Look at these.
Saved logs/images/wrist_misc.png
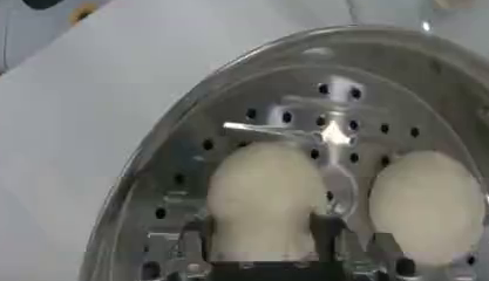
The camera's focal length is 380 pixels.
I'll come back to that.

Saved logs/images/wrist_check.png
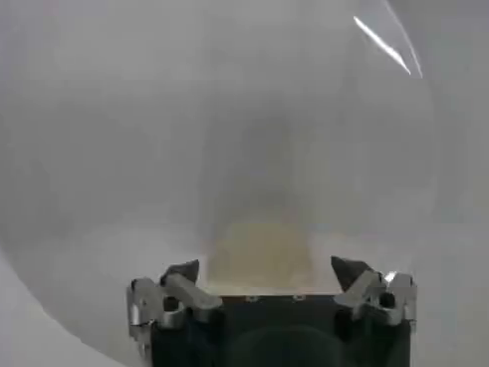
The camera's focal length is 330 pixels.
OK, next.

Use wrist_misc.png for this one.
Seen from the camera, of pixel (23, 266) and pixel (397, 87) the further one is pixel (23, 266).
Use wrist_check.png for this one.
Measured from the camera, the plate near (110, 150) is 9 in away.
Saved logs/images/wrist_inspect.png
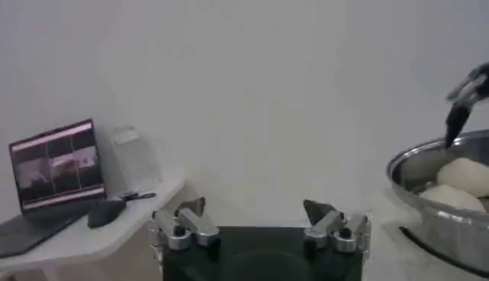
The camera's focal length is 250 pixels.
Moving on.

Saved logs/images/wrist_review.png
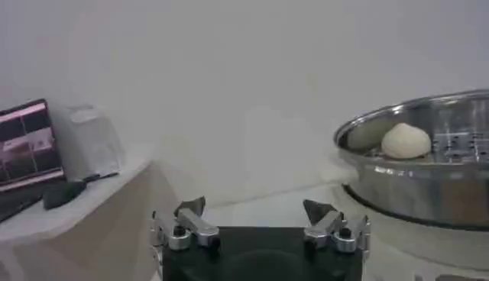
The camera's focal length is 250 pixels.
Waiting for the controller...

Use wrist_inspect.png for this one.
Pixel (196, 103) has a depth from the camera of 29 in.
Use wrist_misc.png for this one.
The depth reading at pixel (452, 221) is 9 in.
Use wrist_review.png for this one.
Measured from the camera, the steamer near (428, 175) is 10 in away.
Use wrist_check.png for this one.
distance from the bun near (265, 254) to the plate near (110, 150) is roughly 5 in
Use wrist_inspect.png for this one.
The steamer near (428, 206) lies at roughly 11 in from the camera.
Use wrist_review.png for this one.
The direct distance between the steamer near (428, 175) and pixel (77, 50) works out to 34 in.
